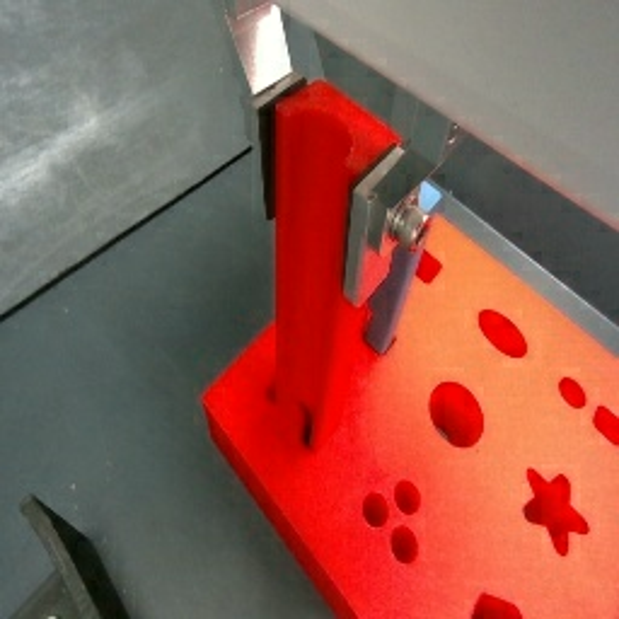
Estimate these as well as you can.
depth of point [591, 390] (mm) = 261
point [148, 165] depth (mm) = 367
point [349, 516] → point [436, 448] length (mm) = 65
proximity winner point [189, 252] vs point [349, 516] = point [349, 516]
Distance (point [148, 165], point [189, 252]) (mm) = 79
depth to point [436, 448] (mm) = 234
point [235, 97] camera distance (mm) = 418
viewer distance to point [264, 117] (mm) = 131
